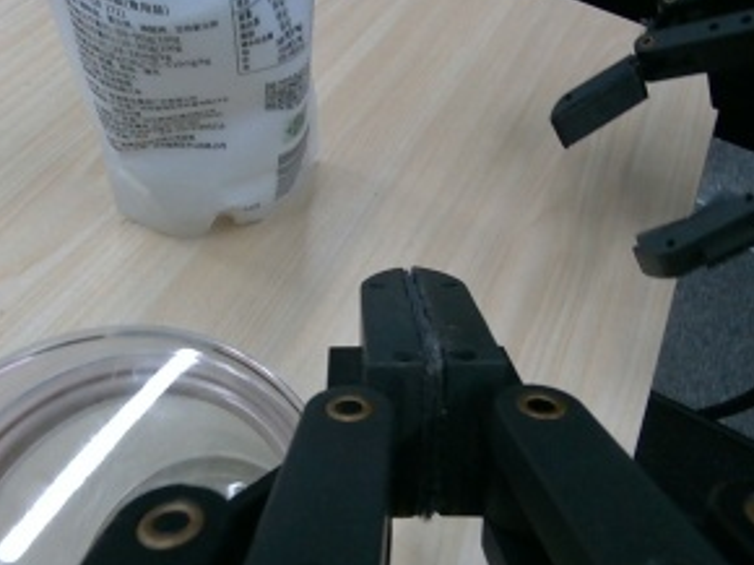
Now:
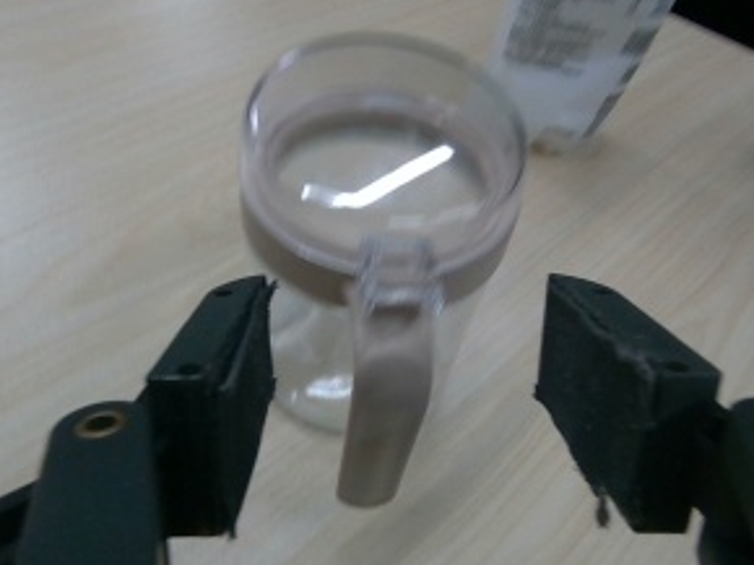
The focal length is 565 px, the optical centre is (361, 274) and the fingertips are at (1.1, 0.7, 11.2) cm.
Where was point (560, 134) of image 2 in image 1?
[241, 210]
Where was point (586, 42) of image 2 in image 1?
[208, 112]
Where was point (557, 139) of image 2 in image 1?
[242, 213]
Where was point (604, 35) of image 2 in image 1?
[227, 99]
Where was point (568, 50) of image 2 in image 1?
[189, 124]
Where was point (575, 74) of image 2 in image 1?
[219, 147]
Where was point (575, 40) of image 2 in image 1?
[190, 112]
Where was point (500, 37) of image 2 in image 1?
[94, 117]
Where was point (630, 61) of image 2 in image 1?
[286, 113]
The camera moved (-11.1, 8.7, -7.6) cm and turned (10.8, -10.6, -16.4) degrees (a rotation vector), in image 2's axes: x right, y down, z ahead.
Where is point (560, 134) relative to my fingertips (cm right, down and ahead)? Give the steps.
Match in image 1: (241, 210)
Lens distortion: small
With the camera's turn undone = (241, 210) rotated by (-10.8, 10.6, 16.4) degrees = (354, 300)
Parallax in x = 354 - 560 = -206 px
Pixels from centre = 354 - 361 = -7 px
Depth = (focal length × move right - pixels from centre × move ahead) / parallax = (565 × (-11.1) - (-7) × (-7.6)) / (-206) = (-6271.5 - 53.2) / (-206) = -6324.7 / (-206) = 30.7 cm
Right of the camera = (x - centre x) × depth / focal length = (560 - 361) × 30.7 / 565 = 10.8 cm
Down from the camera = (y - centre y) × depth / focal length = (134 - 274) × 30.7 / 565 = -7.6 cm
Offset = (right, down, depth) - fingertips = (10.8, -7.6, 30.7) - (1.1, 0.7, 11.2) = (9.7, -8.3, 19.5) cm
Would the fingertips close on that exact spot? no
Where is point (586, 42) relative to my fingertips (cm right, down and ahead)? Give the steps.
Match in image 1: (208, 112)
Lens distortion: small
With the camera's turn undone = (208, 112) rotated by (-10.8, 10.6, 16.4) degrees = (352, 205)
Parallax in x = 352 - 586 = -234 px
Pixels from centre = 352 - 361 = -9 px
Depth = (focal length × move right - pixels from centre × move ahead) / parallax = (565 × (-11.1) - (-9) × (-7.6)) / (-234) = (-6271.5 - 68.4) / (-234) = -6339.9 / (-234) = 27.1 cm
Right of the camera = (x - centre x) × depth / focal length = (586 - 361) × 27.1 / 565 = 10.8 cm
Down from the camera = (y - centre y) × depth / focal length = (42 - 274) × 27.1 / 565 = -11.1 cm
Offset = (right, down, depth) - fingertips = (10.8, -11.1, 27.1) - (1.1, 0.7, 11.2) = (9.7, -11.8, 15.9) cm
Would the fingertips close on that exact spot? no
